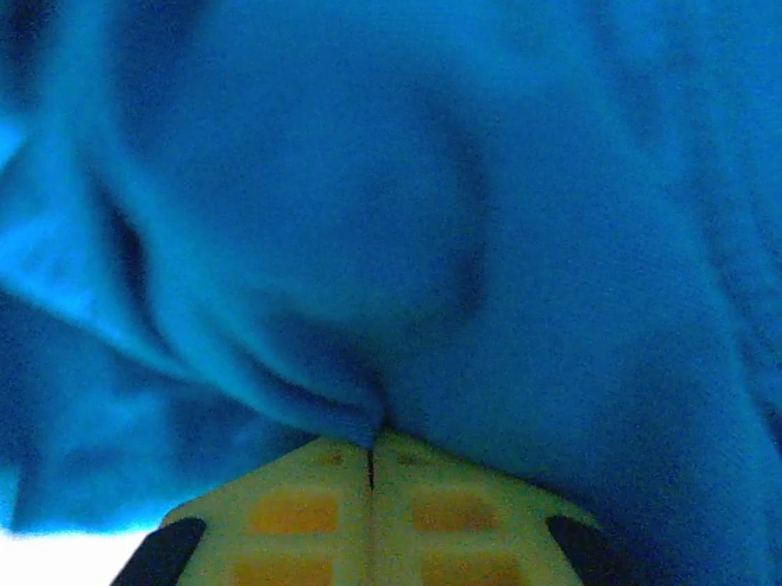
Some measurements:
The gripper's remaining advance to be level with the blue fabric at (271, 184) is 13 mm.
To bring the tool in line with the blue fabric, nudge it left.
